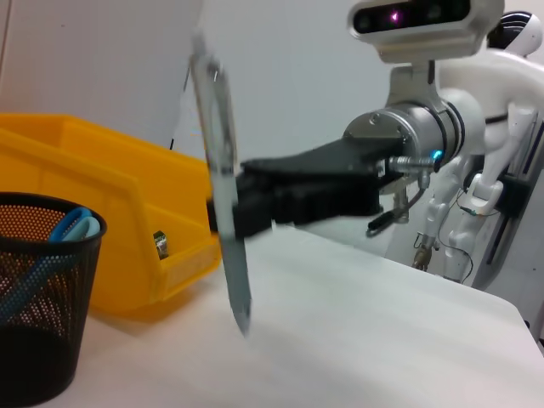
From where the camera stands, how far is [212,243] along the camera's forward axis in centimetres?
47.8

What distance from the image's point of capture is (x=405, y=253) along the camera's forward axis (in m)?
2.632

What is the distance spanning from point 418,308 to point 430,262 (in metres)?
1.929

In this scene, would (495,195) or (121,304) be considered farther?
(495,195)

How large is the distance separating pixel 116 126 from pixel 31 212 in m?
0.391

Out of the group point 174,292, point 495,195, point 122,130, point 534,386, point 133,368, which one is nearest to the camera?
point 133,368

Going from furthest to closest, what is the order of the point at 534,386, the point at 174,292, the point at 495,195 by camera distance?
the point at 495,195 > the point at 534,386 > the point at 174,292

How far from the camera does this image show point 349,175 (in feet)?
0.930

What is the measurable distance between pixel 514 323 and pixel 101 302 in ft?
1.730

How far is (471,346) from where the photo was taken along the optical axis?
565 mm

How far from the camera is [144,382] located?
35.4cm

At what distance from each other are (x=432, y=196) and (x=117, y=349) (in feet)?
7.368

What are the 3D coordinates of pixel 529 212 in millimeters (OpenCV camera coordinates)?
(957, 22, 1906)

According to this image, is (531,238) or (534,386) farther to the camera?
(531,238)

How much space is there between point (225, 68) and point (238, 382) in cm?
57.4

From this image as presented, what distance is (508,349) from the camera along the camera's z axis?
586mm

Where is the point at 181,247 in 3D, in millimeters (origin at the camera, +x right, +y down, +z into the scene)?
(-85, 42, 517)

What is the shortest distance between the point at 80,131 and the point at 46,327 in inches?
11.72

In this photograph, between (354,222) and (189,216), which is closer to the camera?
(189,216)

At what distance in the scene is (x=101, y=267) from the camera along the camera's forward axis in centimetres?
41.1

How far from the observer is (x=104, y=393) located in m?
0.332

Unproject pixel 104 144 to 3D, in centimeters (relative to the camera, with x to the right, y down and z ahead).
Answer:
(-16.6, -6.4, 53.4)

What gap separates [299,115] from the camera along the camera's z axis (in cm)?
81.8
